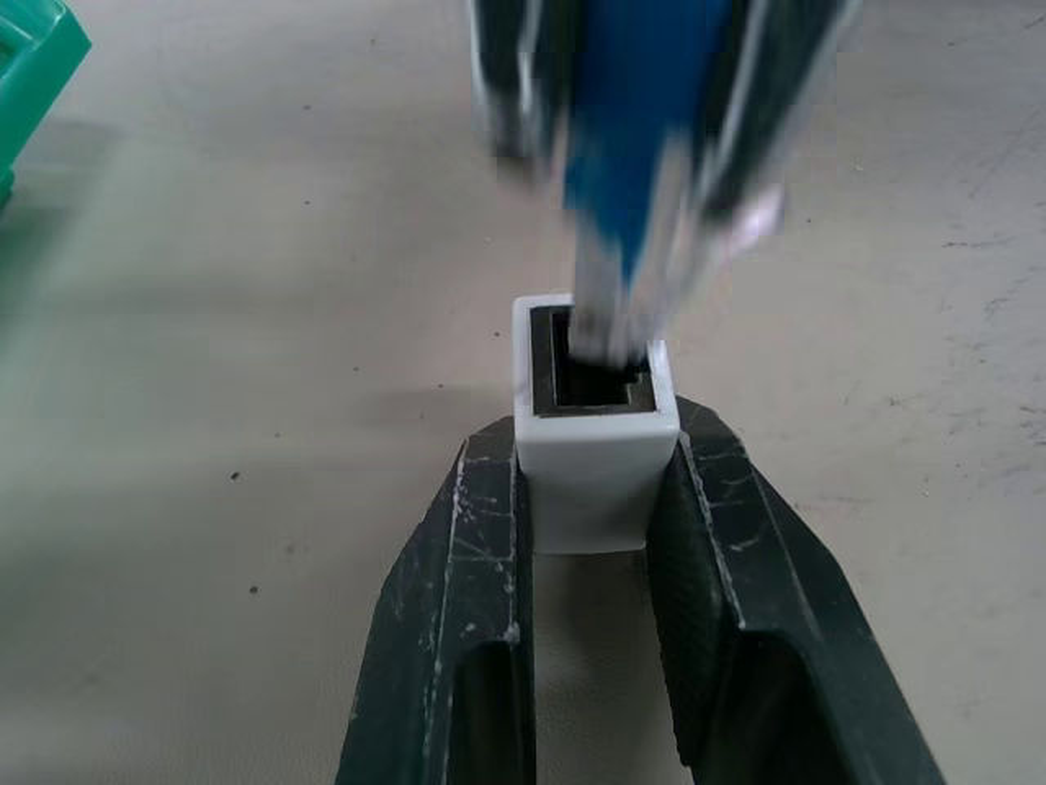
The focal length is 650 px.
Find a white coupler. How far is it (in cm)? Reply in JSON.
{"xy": [595, 442], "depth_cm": 7.3}
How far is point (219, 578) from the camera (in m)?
0.091
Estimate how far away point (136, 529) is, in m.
0.096
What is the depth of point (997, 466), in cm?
9.8
